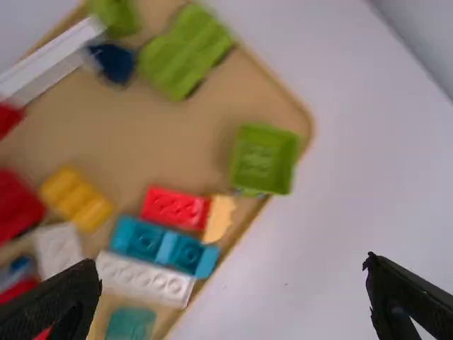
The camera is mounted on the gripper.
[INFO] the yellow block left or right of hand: Left
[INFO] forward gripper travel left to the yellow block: 14.3 cm
